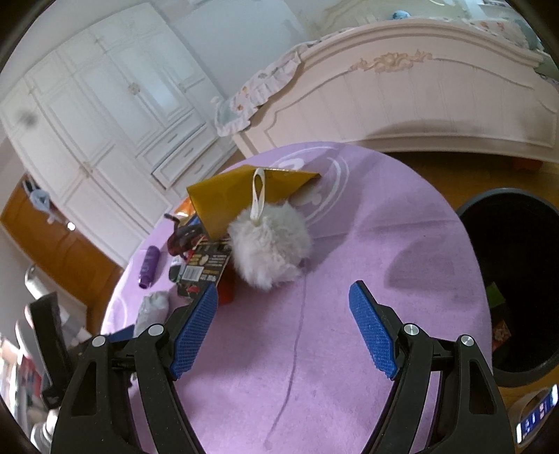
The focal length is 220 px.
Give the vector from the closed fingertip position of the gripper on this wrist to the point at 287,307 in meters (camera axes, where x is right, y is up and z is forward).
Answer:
(0.004, -0.022, 0.034)

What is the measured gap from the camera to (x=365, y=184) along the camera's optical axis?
199 mm

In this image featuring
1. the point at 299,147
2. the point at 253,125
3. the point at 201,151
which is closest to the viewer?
the point at 299,147

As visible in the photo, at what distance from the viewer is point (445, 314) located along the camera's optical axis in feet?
0.310

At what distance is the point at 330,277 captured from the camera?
159 mm

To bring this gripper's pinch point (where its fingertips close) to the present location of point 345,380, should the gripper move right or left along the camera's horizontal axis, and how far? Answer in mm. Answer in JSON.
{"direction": "right", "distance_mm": 38}

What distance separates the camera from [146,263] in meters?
0.313

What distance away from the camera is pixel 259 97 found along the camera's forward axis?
0.832 metres

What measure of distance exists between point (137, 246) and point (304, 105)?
187.2 cm

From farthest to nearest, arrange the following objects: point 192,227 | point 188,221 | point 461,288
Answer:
1. point 188,221
2. point 192,227
3. point 461,288

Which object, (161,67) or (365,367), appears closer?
(365,367)

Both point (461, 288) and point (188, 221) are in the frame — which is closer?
point (461, 288)

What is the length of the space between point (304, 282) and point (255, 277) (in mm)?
40

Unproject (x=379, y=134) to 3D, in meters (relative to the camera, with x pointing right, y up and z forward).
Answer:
(0.443, 0.440, 0.822)

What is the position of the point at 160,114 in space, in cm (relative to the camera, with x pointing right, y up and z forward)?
(-123.7, 122.2, 173.0)

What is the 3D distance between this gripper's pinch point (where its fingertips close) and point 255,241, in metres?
0.044

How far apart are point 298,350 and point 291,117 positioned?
41.19 inches

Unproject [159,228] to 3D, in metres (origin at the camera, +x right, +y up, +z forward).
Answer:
(-0.270, 0.010, 0.425)

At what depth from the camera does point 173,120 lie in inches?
72.77

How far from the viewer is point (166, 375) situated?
0.051m

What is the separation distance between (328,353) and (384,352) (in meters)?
0.062

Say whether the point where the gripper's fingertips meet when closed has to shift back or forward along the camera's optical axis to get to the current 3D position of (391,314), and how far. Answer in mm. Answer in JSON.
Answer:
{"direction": "back", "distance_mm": 47}

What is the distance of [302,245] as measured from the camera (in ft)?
0.546

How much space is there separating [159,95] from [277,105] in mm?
1680

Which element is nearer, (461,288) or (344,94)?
(461,288)

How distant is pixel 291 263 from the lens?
6.33 inches

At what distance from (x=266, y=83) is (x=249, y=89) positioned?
0.103 metres
